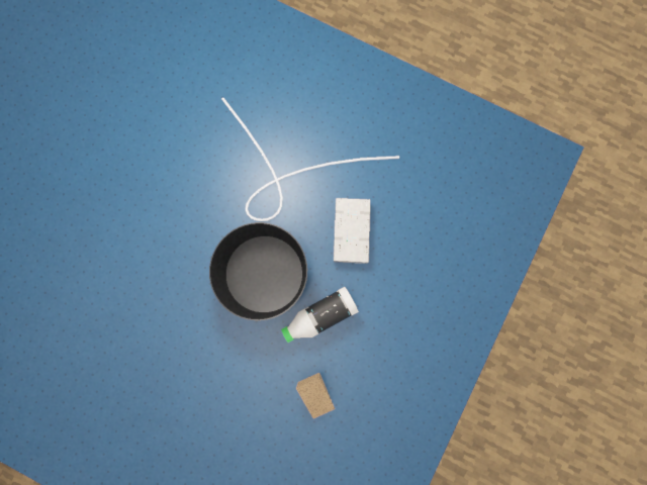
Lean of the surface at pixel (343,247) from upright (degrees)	90
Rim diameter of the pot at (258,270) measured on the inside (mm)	184
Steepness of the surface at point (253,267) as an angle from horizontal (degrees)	0
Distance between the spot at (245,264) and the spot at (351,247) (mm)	226
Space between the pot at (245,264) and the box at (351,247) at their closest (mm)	61
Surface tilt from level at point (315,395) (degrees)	45
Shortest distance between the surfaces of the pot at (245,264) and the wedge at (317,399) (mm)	139
